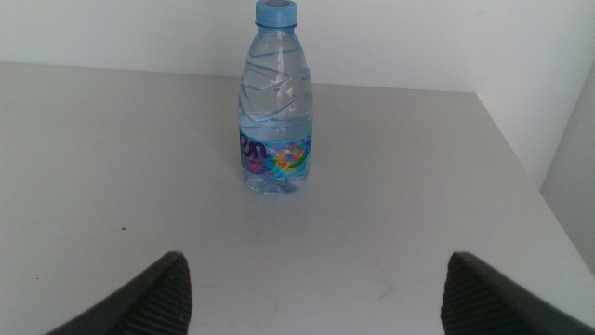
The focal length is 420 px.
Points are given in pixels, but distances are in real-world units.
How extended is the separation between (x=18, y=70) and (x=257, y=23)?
504 mm

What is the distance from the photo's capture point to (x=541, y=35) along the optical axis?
22.59 inches

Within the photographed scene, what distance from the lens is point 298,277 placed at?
305mm

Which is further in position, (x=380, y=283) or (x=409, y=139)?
(x=409, y=139)

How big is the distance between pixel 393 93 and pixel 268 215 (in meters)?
0.349

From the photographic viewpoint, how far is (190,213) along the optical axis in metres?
0.365

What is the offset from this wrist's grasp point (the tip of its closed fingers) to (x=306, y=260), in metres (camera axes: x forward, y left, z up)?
(0.202, -0.004, -0.037)

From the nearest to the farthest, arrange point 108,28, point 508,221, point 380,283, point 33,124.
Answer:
point 380,283 → point 508,221 → point 33,124 → point 108,28

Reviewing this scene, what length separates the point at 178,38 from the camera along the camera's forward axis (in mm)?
604

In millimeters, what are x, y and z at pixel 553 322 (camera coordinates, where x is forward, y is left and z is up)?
(80, -50, -29)

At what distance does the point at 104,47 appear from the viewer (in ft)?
2.026

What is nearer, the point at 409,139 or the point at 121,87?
the point at 409,139

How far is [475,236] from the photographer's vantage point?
1.159 feet

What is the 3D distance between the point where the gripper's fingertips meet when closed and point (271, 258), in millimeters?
207

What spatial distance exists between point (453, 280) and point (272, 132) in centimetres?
25.3

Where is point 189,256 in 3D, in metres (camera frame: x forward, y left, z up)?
(0.320, 0.078, -0.066)

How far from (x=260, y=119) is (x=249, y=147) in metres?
0.031

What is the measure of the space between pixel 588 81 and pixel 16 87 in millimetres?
809

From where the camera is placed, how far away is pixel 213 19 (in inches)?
23.07

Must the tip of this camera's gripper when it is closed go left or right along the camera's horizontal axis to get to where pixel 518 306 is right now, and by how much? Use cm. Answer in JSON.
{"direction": "right", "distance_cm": 3.9}

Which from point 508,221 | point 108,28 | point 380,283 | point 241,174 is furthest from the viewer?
point 108,28

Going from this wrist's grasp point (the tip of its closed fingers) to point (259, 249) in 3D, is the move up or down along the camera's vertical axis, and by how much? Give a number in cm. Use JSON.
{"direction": "down", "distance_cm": 3.1}

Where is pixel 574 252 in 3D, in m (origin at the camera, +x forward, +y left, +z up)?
(0.340, -0.228, -0.067)

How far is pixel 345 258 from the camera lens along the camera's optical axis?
325 mm

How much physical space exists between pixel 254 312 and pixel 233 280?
0.105 ft

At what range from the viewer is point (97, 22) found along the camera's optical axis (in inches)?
23.54

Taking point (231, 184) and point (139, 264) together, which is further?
point (231, 184)
